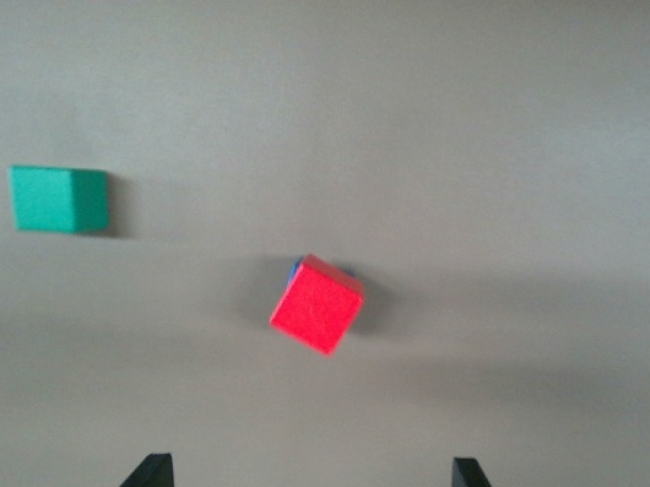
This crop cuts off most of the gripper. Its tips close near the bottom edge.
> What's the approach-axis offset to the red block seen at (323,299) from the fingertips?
18.3 cm.
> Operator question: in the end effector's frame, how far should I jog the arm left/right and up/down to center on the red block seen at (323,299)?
Left 0.6 cm; up 3.6 cm.
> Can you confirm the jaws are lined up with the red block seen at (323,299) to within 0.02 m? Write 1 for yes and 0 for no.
0
